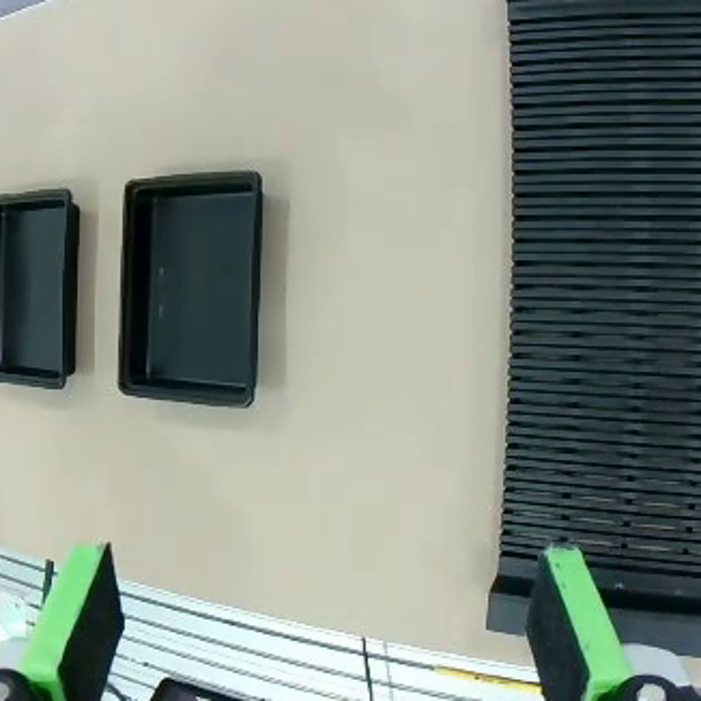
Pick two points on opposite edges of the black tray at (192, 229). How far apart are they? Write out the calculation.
Actual size ~ 18.9 cm
Edges: (187, 400), (194, 174)
Apparent size = sqrt((194 - 187)**2 + (400 - 174)**2) = 226 px
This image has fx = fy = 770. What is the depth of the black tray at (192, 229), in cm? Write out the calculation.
Distance from the camera = focal length * actual size / apparent size = 770 * 18.9 / 226 = 64.4 cm
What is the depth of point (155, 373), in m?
0.69
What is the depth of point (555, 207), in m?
0.50
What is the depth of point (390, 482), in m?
0.59
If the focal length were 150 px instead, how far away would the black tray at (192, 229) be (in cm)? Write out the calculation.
Distance from the camera = focal length * actual size / apparent size = 150 * 18.9 / 226 = 12.5 cm
